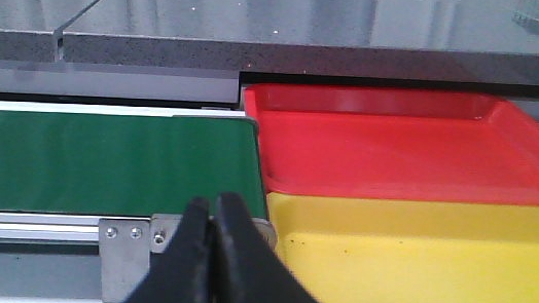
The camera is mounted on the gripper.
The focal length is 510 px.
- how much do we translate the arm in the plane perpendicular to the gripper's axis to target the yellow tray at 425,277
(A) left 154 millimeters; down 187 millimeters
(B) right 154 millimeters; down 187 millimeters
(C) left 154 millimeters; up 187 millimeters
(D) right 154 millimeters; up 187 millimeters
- (B)
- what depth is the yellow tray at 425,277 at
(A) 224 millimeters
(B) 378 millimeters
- (B)
